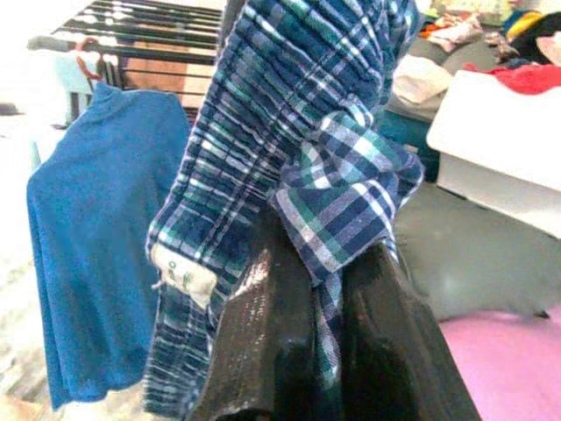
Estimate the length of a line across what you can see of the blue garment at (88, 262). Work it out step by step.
Physical size ≈ 46.2 cm
Edges: (63, 403), (120, 92)
Apparent size = √((120 − 63)² + (403 − 92)²) = 316 px
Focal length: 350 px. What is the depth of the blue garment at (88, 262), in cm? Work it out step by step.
Depth = focal length × physical size / apparent size = 350 × 46.2 / 316 = 51.2 cm
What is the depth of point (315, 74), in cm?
8.7
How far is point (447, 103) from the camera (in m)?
0.84
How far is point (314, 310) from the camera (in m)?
0.06
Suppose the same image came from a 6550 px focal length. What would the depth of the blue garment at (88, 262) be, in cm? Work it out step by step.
Depth = focal length × physical size / apparent size = 6550 × 46.2 / 316 = 957.6 cm
